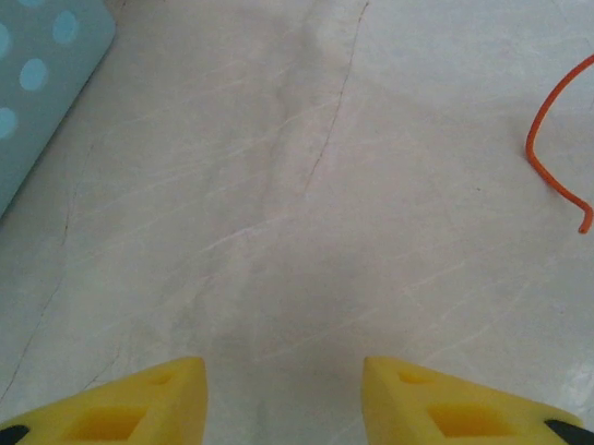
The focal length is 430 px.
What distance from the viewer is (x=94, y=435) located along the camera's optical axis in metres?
0.071

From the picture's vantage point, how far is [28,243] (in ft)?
0.396

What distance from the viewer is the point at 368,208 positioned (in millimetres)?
121

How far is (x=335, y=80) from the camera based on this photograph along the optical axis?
12.7 cm

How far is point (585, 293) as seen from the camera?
0.383 feet

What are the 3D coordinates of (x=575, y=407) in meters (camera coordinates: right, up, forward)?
(0.072, -0.048, 0.113)

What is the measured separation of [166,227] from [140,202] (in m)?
0.011

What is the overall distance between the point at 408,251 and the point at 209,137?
6.6cm

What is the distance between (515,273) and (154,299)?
0.325ft

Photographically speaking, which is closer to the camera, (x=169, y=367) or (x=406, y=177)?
(x=169, y=367)

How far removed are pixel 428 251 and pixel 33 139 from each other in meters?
0.114

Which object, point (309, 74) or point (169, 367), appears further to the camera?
point (309, 74)

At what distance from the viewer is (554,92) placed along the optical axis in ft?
0.412

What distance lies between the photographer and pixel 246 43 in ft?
0.424

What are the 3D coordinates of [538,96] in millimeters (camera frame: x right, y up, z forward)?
(70, 37, 125)

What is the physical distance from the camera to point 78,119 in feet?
0.414

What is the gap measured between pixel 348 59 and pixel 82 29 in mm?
75

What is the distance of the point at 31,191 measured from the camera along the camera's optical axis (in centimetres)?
12.3

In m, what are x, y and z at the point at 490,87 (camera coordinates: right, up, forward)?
(0.056, 0.039, 0.126)

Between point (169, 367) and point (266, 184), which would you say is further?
point (266, 184)

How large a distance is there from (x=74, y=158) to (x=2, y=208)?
0.024 metres
